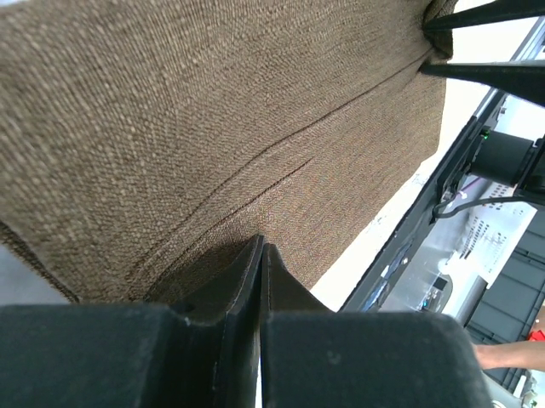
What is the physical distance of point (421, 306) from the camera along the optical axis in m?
0.84

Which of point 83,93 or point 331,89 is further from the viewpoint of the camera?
point 331,89

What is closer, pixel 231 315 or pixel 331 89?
pixel 231 315

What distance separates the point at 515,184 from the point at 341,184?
343 mm

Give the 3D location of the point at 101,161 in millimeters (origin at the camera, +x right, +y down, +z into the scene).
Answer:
(-41, -11, 79)

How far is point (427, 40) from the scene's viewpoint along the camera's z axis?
192mm

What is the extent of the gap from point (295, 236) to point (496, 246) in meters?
0.74

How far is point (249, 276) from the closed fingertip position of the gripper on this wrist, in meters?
0.05

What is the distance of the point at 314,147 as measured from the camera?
0.496ft

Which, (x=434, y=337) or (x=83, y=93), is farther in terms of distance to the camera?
(x=83, y=93)

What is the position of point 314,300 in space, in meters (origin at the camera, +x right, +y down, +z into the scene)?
(0.010, 0.023, 0.083)

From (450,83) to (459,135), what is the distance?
0.12m

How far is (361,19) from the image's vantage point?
139 millimetres

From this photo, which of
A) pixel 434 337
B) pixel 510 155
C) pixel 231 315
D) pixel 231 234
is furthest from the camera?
pixel 510 155

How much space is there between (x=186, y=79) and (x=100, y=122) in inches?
1.02

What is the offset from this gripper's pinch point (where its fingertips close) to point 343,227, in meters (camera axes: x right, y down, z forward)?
(0.049, -0.007, 0.056)

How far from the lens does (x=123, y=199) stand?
0.09 meters

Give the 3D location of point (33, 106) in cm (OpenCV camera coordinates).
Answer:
(-4.9, -2.1, 6.7)

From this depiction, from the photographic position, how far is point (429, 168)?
13.52 inches

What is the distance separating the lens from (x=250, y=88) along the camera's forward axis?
4.31 inches

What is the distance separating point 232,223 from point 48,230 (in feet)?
0.21

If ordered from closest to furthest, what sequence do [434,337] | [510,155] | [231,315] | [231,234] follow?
[434,337]
[231,315]
[231,234]
[510,155]

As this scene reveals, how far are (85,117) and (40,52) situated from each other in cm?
1.4

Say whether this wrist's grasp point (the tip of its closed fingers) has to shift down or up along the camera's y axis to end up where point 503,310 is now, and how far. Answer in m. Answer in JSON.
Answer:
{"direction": "down", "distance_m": 0.614}

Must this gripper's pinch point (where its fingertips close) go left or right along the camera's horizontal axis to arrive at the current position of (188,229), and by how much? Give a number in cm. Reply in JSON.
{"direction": "left", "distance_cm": 2.2}

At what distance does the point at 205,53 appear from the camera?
9.2cm

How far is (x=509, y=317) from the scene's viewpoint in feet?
6.58
